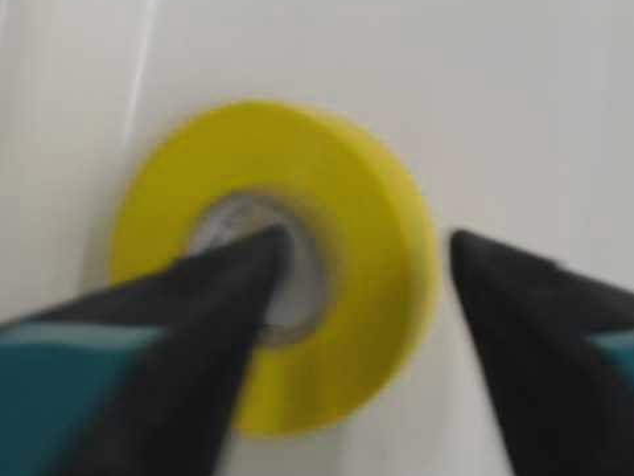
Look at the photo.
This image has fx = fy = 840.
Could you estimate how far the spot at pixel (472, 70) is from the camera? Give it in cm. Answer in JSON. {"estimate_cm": 20.4}
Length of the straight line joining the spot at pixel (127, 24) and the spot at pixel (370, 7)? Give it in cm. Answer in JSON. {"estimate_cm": 6.2}
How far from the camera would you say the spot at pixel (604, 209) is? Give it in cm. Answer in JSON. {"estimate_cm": 19.5}
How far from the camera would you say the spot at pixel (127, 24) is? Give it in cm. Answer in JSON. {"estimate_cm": 21.5}
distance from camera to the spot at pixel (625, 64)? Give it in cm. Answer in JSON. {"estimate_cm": 19.7}
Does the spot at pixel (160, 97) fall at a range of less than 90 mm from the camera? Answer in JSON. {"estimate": false}
